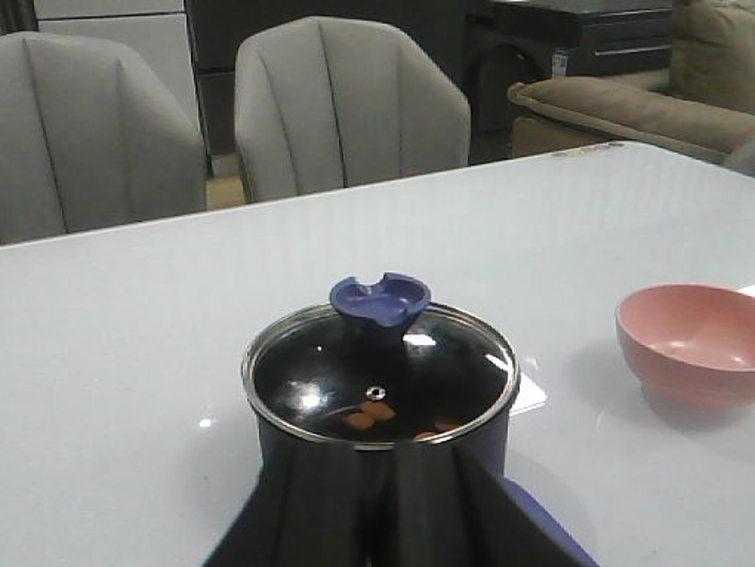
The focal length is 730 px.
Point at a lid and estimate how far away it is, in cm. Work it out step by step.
Location: (373, 370)
Edge pixels: (243, 377), (508, 347)
Size in pixels = sqrt((508 - 243)^2 + (377 - 347)^2) = 267 px
Actual size ≈ 17.0 cm
Distance from the camera = focal length * actual size / size in pixels = 730 * 17.0 / 267 = 46.5 cm
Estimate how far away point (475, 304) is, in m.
0.719
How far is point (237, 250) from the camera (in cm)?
84.5
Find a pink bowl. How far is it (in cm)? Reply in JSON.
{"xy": [706, 347], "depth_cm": 60.6}
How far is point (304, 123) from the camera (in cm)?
140.9
